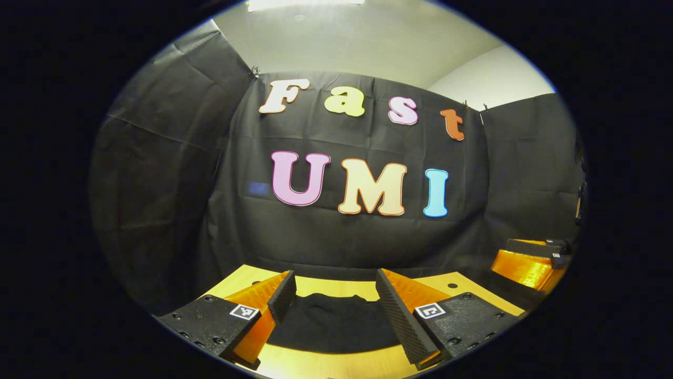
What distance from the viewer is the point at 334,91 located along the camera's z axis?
0.790m

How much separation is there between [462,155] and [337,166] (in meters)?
0.723

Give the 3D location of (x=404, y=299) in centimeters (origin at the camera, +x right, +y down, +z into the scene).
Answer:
(4.4, 8.0, 8.0)

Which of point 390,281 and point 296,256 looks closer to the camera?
point 390,281

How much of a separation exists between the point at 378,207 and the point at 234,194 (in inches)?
28.05

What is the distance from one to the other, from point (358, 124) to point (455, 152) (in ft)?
1.891

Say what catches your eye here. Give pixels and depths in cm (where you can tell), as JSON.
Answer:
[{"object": "tabletop", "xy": [447, 286], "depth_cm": 44.1}, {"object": "black garment", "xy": [331, 326]}, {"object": "table", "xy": [315, 363]}]

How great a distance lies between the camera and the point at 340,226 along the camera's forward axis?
0.728m

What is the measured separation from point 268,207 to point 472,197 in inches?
41.68

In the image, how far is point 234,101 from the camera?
723mm

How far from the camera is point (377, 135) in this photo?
30.29 inches

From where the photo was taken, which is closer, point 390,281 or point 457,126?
point 390,281

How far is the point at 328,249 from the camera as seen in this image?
721 mm

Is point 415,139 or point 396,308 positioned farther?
point 415,139

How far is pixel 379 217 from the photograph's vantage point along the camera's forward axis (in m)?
0.726

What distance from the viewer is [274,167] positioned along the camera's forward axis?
753 mm

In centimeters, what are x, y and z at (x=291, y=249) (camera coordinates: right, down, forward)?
(-21.2, 30.8, 71.8)

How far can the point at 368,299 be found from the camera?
454 mm
